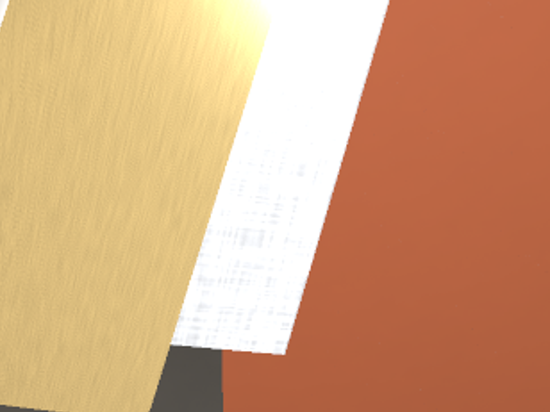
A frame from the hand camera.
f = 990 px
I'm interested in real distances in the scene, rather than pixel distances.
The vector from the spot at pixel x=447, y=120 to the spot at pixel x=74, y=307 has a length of 78.5 cm.
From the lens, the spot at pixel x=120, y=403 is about 72.3 cm away.
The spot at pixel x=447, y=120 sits 132.9 cm from the camera.
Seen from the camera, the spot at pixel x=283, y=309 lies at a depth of 67.3 cm.
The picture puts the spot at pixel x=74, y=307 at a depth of 65.9 cm.
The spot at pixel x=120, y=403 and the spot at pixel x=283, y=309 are 14.7 cm apart.
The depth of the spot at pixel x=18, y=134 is 56.9 cm.
